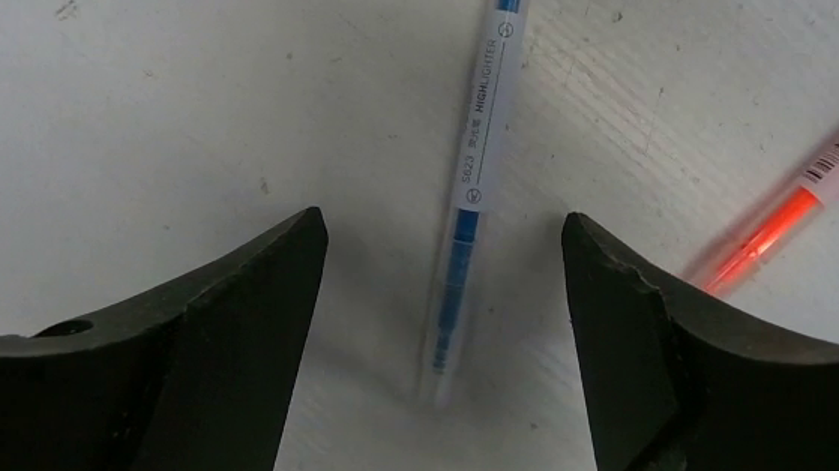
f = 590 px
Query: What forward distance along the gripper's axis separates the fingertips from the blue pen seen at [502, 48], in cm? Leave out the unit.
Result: 3.1
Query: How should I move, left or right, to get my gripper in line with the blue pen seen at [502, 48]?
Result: right
